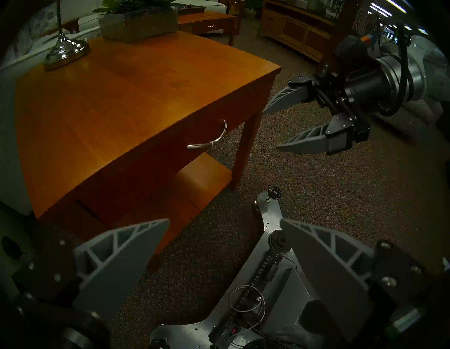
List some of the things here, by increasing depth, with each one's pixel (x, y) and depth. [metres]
wooden side table: [103, 136], 0.208 m
wooden side table: [200, 23], 1.339 m
wooden cabinet: [305, 31], 2.018 m

